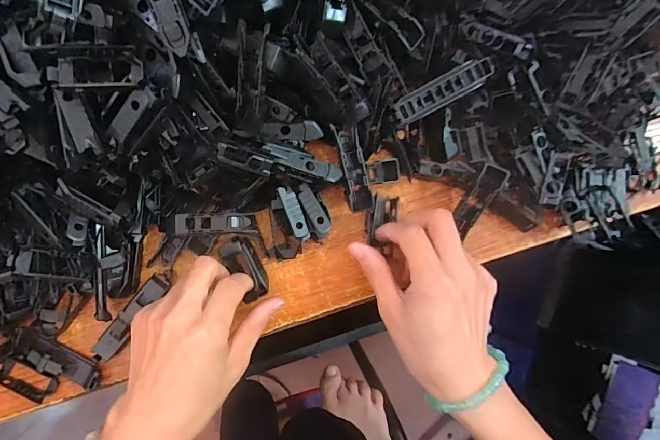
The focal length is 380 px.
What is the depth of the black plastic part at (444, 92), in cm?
27.8
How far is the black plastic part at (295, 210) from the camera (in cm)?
28.4
